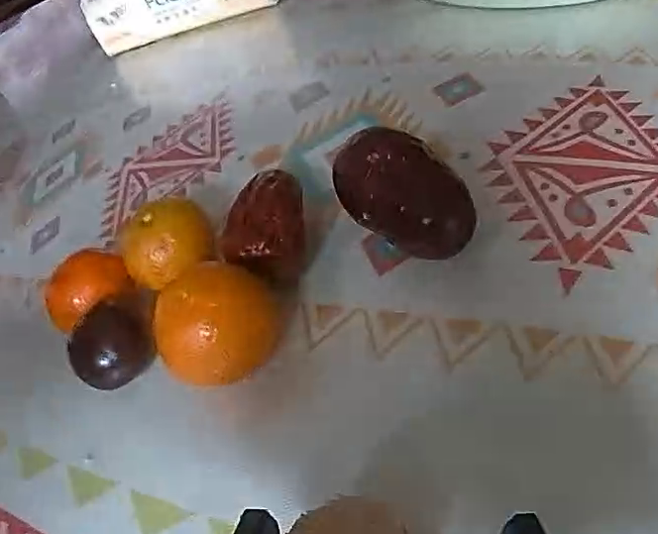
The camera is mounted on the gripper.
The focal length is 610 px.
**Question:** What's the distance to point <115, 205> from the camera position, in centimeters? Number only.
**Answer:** 27.1

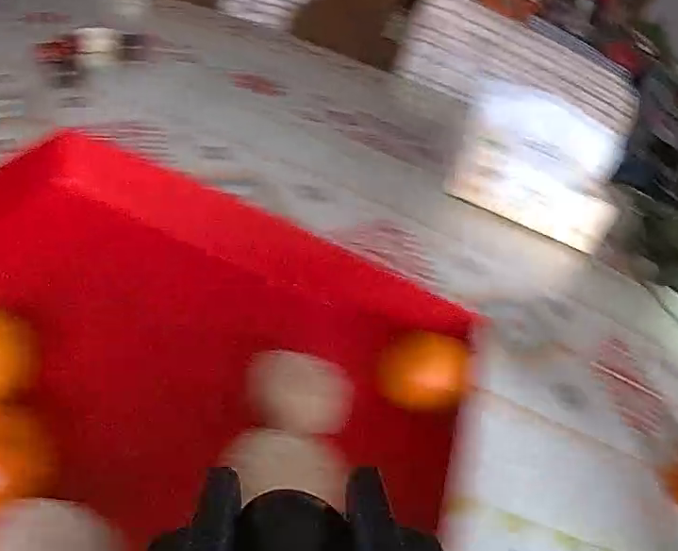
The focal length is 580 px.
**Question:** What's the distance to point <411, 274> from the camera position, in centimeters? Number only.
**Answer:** 34.5

